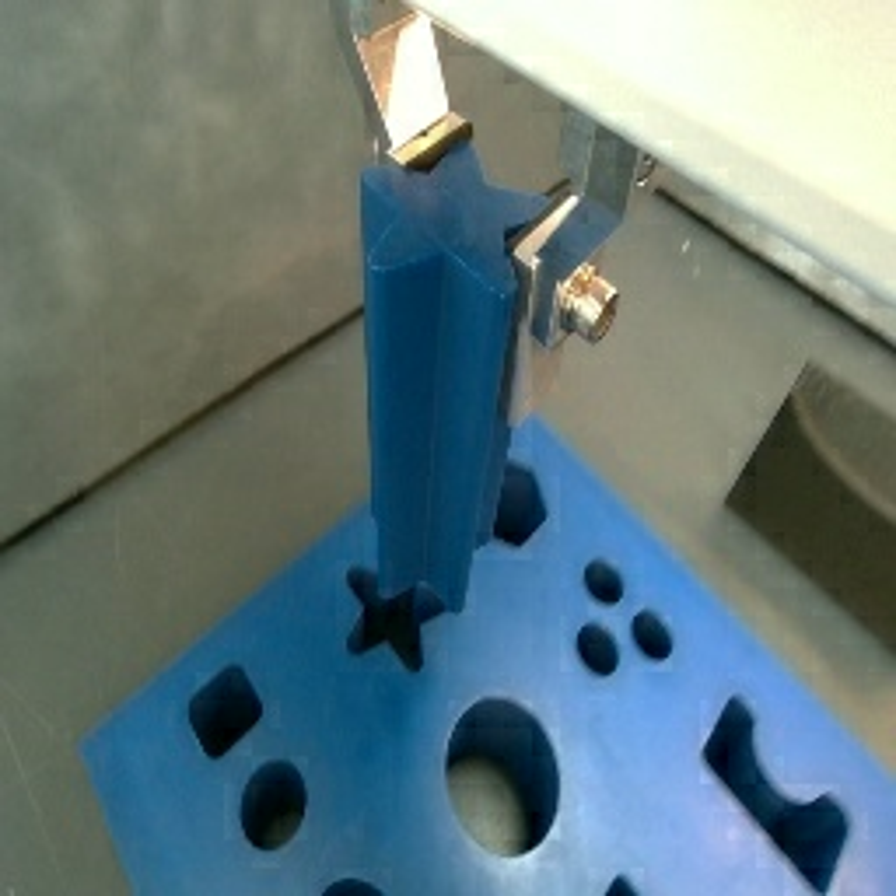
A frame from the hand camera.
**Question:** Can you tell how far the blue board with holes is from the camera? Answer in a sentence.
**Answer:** From the viewpoint of this photo, the blue board with holes is 21.5 cm away.

